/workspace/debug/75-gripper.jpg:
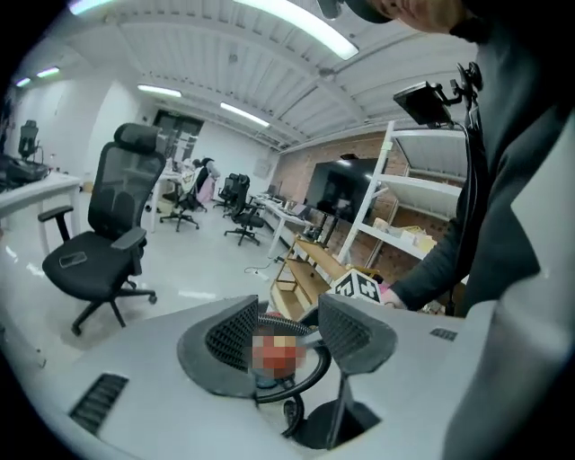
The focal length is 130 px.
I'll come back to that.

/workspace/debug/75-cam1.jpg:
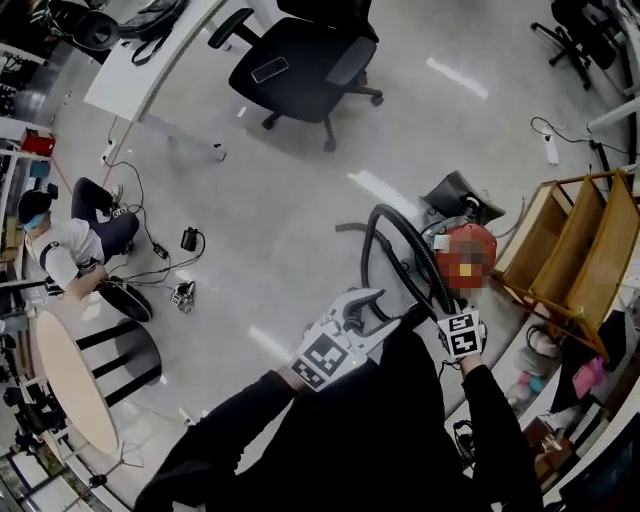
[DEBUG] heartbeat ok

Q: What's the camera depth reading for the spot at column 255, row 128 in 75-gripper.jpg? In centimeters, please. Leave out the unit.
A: 356
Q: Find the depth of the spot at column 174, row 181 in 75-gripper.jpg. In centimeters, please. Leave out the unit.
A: 160
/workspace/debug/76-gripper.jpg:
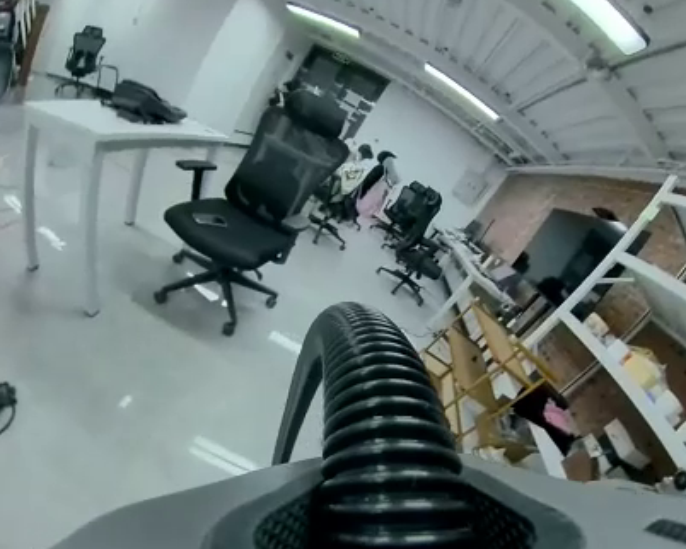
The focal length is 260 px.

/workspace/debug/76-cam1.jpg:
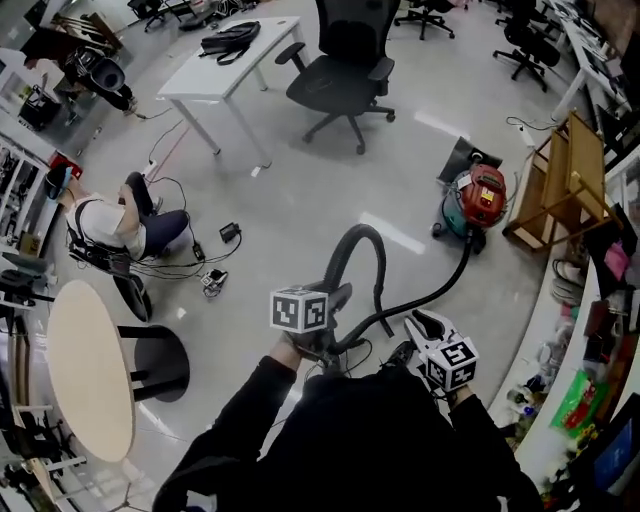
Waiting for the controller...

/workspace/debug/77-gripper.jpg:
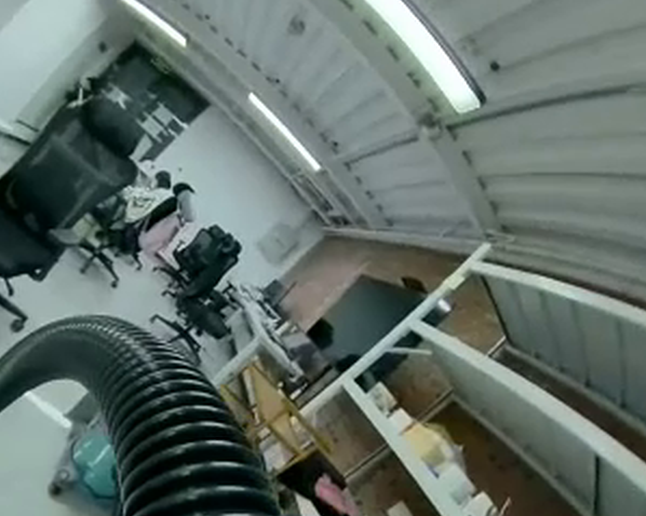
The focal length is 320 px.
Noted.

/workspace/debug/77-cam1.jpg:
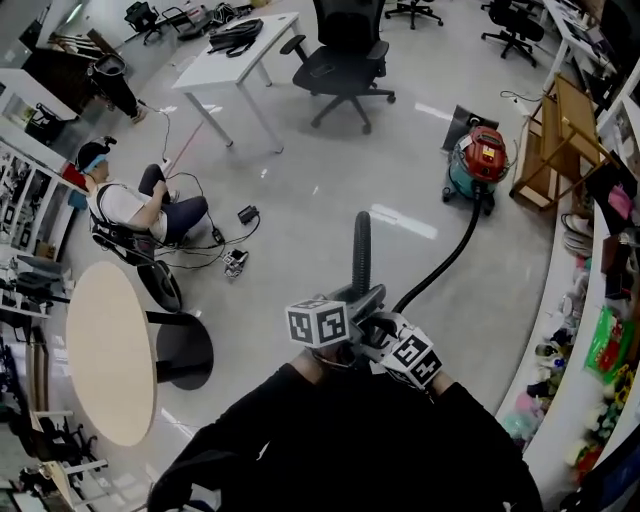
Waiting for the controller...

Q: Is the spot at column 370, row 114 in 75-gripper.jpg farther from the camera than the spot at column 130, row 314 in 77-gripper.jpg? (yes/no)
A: no
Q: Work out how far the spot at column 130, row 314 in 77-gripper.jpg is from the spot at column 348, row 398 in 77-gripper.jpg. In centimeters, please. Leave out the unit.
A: 204
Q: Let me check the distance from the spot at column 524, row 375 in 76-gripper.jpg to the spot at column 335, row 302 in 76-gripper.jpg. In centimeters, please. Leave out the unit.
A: 145
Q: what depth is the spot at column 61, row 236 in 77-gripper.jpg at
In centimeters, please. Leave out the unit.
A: 103
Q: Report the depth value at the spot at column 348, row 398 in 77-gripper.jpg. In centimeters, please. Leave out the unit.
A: 243
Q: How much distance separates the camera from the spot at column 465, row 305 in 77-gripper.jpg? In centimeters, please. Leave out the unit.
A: 252
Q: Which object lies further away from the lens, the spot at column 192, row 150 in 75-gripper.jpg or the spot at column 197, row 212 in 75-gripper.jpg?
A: spot at column 192, row 150 in 75-gripper.jpg
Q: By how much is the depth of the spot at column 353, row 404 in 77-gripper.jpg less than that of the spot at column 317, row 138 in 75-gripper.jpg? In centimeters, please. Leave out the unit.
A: 40
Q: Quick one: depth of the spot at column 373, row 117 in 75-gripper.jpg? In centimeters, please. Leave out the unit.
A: 171
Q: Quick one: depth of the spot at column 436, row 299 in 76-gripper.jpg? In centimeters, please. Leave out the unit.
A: 347
